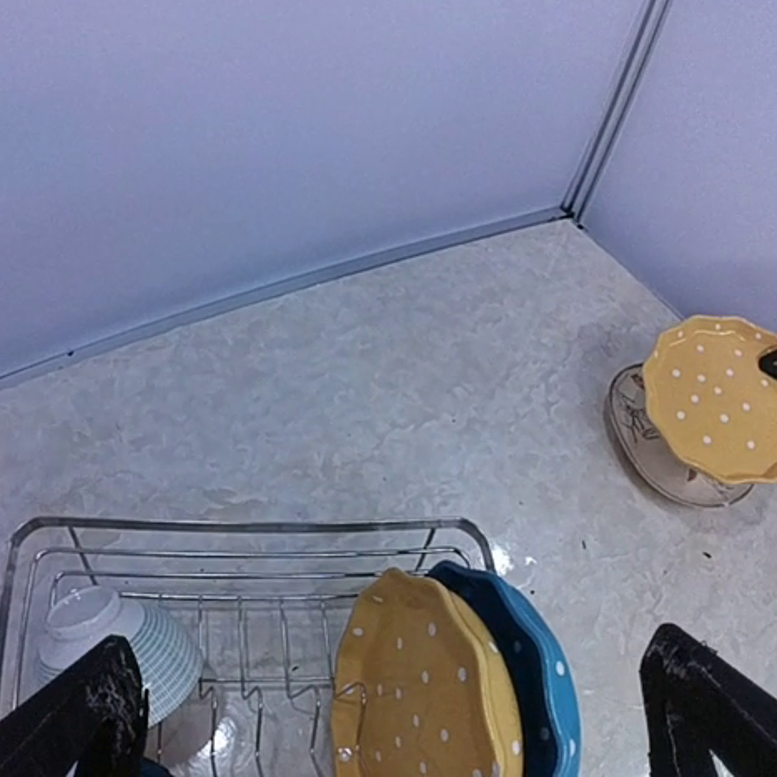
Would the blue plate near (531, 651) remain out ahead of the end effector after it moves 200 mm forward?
no

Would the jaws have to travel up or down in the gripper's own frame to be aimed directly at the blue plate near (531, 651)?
down

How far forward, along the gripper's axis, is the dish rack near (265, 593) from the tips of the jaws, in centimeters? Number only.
25.0

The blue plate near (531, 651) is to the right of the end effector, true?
yes

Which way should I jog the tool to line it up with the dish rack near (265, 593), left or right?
left

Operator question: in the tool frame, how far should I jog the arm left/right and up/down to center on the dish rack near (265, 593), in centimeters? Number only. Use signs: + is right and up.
[-9.1, -24.9]

